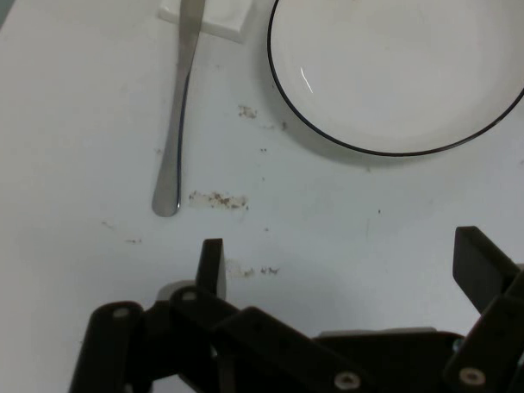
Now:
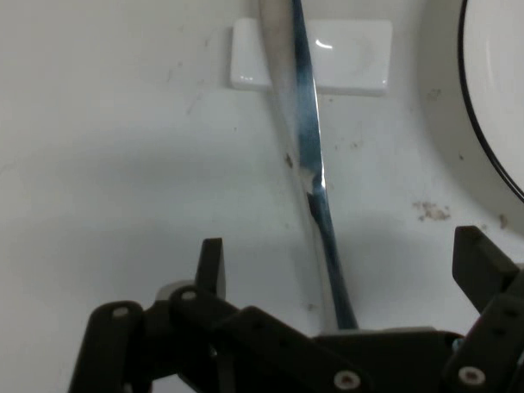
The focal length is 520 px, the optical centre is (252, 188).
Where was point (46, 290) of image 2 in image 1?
[6, 104]
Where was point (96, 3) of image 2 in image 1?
out of view
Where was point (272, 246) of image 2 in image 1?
[150, 110]
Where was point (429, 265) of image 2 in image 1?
[235, 142]
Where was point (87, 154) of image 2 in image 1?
[64, 34]
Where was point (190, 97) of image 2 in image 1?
[135, 18]
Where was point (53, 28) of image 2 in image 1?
out of view
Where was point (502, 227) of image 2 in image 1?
[283, 130]
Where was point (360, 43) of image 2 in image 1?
[233, 5]
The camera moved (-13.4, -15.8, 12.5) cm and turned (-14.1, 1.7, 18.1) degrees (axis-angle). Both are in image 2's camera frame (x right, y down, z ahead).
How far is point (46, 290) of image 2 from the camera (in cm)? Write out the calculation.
In image 1: (6, 104)
Lens distortion: small
With the camera's turn undone = (6, 104) rotated by (14.1, -1.7, -18.1) degrees = (-63, 56)
Shift in y = 56 − 290 = -234 px
Pixels from centre = 56 − 188 = -132 px
Depth = (focal length × move down − pixels from centre × move ahead) / shift = (520 × (-15.8) − (-132) × 12.5) / (-234) = (-8216 − (-1650)) / (-234) = -6566 / (-234) = 28.1 cm
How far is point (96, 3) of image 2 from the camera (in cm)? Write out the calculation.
In image 1: out of view, so can't triangulate
Estimated depth ≈ 27.5 cm
